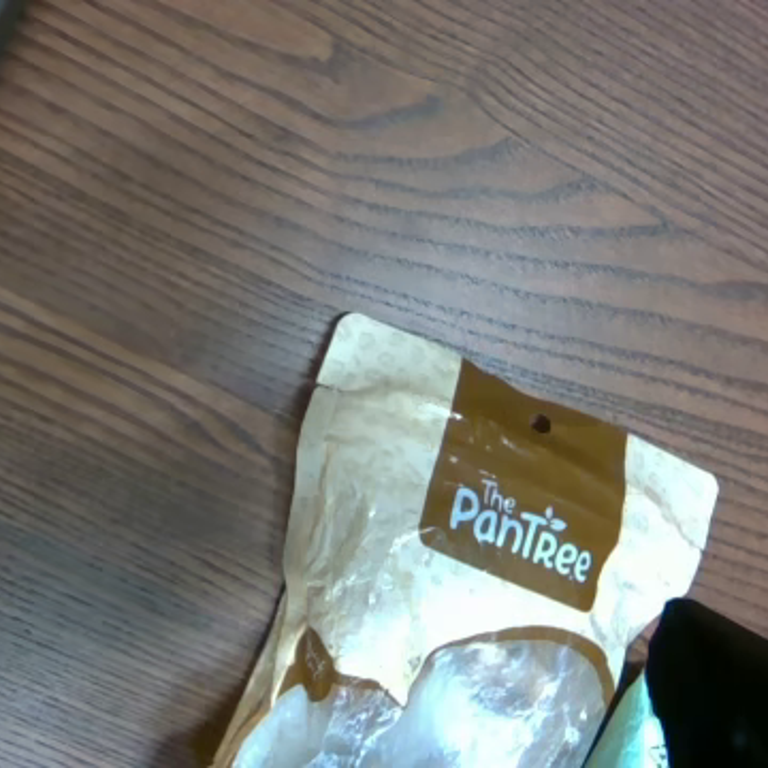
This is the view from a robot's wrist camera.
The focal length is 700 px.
Prompt: how far left-right is the tan Pantree pouch at pixel 500,523 relative to the hand
A. 6.0 cm to the left
B. 6.0 cm to the right
Response: B

Prompt: how far forward along the tool axis is the tan Pantree pouch at pixel 500,523 relative to the finger tips
A. 22.0 cm
B. 10.3 cm
Response: B

